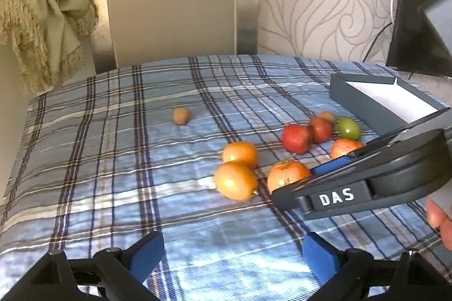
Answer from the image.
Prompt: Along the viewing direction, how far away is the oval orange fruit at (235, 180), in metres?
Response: 0.214 metres

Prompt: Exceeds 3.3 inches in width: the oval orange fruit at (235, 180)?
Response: no

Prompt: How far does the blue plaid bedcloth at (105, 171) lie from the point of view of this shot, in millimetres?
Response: 254 millimetres

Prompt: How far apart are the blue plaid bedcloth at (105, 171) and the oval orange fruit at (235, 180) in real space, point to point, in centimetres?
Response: 14.3 centimetres

